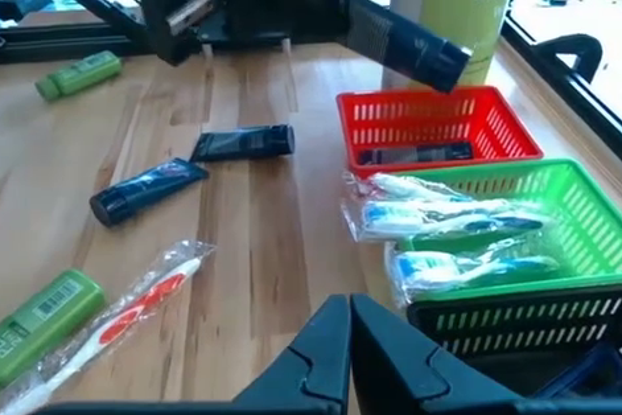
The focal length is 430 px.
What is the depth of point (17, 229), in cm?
36.5
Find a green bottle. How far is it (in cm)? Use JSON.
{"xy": [7, 352], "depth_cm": 26.1}
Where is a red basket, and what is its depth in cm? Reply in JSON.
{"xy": [388, 118], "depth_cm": 41.1}
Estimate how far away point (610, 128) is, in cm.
42.9
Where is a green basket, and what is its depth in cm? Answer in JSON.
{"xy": [600, 249], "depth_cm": 29.5}
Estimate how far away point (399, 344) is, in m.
0.07
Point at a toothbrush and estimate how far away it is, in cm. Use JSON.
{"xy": [156, 295], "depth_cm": 31.0}
